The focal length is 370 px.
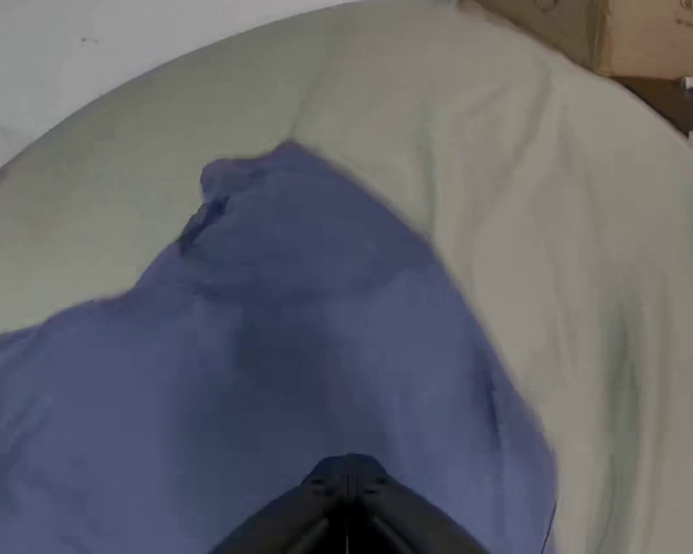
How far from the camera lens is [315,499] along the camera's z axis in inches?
3.07

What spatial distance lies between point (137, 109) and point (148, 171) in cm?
30.9

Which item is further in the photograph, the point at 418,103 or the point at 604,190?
the point at 418,103

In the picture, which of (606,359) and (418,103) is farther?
(418,103)

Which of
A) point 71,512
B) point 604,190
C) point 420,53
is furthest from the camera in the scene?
point 420,53

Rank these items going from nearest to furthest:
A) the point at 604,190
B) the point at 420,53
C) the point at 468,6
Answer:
1. the point at 604,190
2. the point at 420,53
3. the point at 468,6

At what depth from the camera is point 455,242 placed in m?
0.241

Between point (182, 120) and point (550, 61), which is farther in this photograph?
point (182, 120)

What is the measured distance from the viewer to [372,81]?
16.25 inches

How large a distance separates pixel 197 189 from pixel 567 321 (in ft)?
1.107

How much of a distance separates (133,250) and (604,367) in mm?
382

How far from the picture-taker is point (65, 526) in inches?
6.33

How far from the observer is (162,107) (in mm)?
543

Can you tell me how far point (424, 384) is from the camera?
18.1 cm

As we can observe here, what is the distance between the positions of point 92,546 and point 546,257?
1.148 feet

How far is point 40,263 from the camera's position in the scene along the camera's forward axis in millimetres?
355

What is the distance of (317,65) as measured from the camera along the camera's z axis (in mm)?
483

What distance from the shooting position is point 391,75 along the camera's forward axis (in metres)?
0.415

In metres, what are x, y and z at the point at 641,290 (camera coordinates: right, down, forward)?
(0.193, 0.004, 0.192)

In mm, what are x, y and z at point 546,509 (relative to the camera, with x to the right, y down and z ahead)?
(97, 109, 137)

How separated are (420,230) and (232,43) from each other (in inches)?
29.26

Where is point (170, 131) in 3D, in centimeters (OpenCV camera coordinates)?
(-24.6, -20.9, 46.2)
